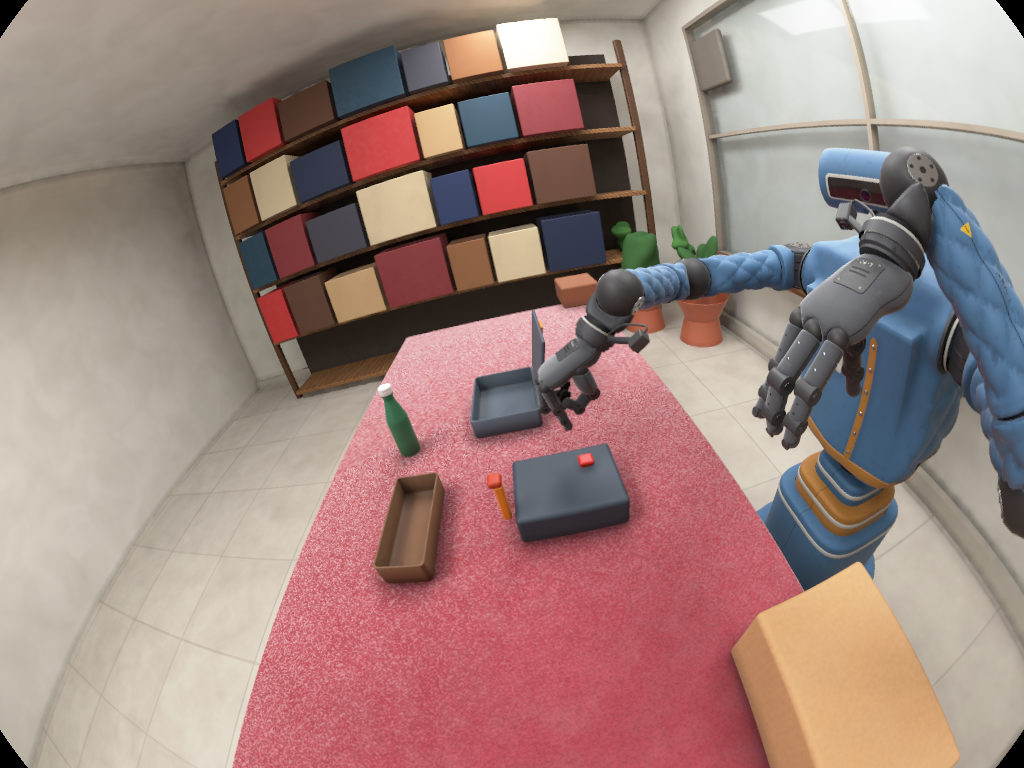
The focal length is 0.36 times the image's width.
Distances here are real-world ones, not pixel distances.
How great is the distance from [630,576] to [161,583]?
105.23 inches

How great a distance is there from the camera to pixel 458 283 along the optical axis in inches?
106.37

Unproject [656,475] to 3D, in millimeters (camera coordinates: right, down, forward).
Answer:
(264, 167, 633)

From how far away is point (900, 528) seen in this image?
0.861 m

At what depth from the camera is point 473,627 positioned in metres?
0.448

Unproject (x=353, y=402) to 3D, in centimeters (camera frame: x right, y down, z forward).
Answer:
(-132.7, 15.5, 292.7)

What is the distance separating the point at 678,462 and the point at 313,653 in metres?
0.720

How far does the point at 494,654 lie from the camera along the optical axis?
406 mm

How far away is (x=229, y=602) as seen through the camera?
49.65 inches

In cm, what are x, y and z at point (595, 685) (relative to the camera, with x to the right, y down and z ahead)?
(10.2, 36.7, 34.2)

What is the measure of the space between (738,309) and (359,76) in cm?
341.5

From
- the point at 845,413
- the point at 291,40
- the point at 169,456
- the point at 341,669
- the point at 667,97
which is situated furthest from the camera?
the point at 667,97

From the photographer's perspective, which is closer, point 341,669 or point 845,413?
point 341,669

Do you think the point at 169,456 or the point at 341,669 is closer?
the point at 341,669

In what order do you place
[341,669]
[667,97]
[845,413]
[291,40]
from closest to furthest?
[341,669], [845,413], [291,40], [667,97]

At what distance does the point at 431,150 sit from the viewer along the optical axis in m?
2.215

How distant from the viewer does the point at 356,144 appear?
84.22 inches

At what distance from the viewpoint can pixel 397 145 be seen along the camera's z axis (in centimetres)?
217.6

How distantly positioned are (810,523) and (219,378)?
462.4 cm

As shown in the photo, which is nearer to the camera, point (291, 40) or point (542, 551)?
point (542, 551)

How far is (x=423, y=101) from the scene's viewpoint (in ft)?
7.223

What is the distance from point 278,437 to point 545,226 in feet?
8.864

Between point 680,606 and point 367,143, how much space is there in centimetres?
295.3
